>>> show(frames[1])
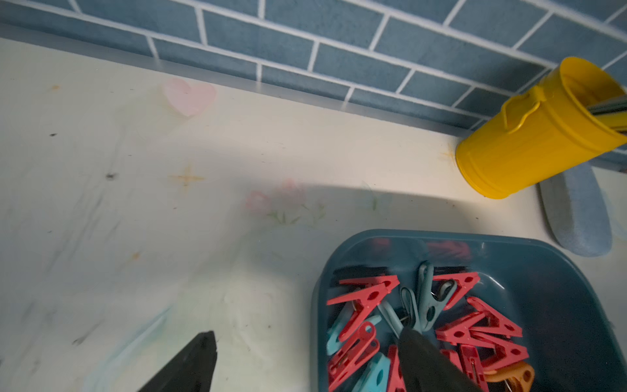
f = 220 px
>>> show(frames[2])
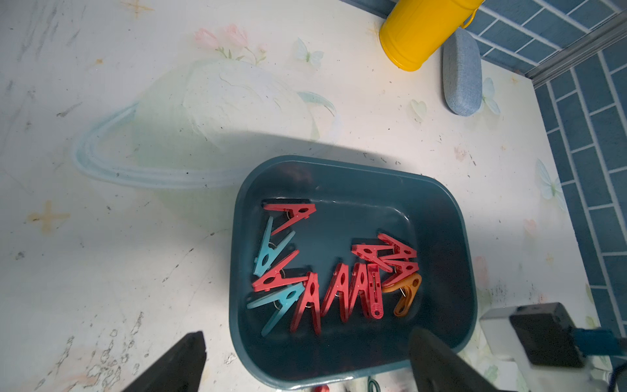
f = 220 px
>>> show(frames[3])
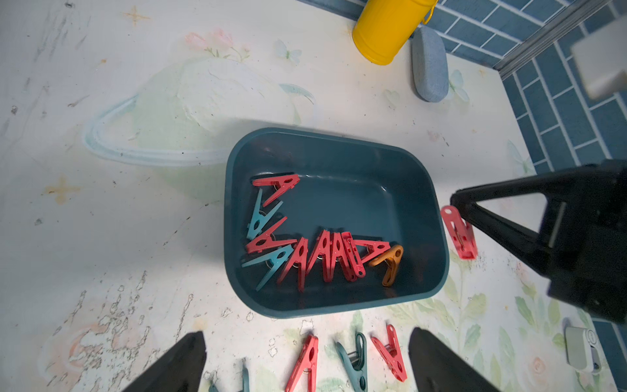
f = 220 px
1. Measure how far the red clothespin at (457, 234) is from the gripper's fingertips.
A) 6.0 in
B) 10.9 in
A
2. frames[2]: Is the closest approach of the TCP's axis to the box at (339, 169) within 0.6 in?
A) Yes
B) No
B
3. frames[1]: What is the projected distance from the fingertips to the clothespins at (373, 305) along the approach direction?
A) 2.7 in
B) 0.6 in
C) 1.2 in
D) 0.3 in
A
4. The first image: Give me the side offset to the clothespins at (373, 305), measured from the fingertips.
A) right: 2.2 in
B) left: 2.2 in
A
